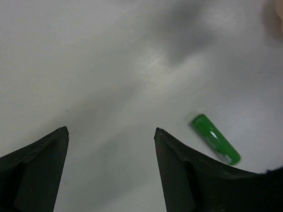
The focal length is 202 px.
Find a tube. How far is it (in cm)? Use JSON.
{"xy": [215, 140], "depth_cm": 22.8}
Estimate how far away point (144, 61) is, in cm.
24.0
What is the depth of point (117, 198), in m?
0.256
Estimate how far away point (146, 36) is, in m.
0.237
